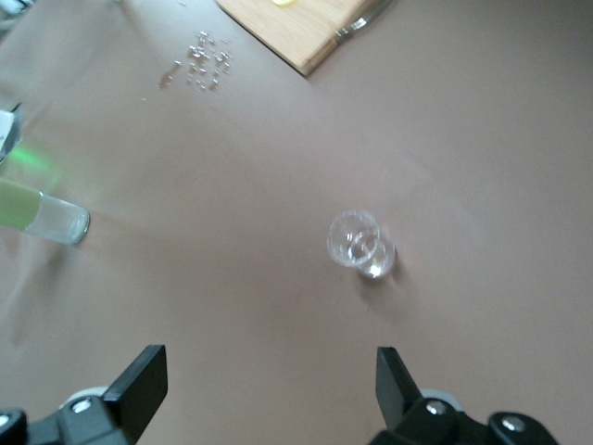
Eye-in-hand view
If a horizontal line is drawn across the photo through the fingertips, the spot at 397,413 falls below it.
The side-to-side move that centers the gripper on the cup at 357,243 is 7.2 centimeters right.
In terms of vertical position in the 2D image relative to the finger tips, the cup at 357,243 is further up.
